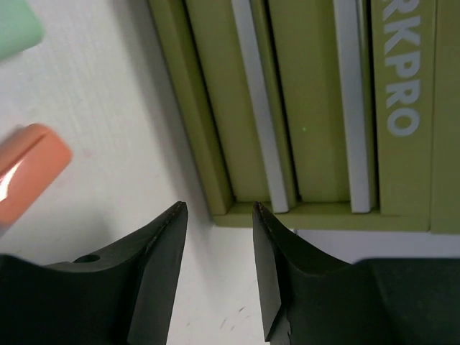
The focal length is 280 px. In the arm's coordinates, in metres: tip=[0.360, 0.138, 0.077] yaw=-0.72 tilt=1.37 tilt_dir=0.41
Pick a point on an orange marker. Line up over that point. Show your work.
Orange marker: at (34, 156)
Where the gripper would land: (127, 211)
Offset right in the image ≈ -0.068 m
Offset up in the image ≈ 0.016 m
Image right, in the arm's axes = (cos(yaw), sin(yaw)) = (cos(-0.72), sin(-0.72)) = (0.752, -0.659)
Image up, in the arm's axes = (-sin(yaw), cos(yaw)) = (0.659, 0.752)
Move = offset right × image right + offset up × image up = -0.068 × (0.752, -0.659) + 0.016 × (0.659, 0.752) = (-0.041, 0.057) m
New position = tip + move = (0.360, 0.138) + (-0.041, 0.057) = (0.319, 0.195) m
Distance to move = √((-0.041)² + 0.057²) = 0.070 m
Lined up to begin with (within 0.02 m)? 0.070 ≥ 0.02, so no
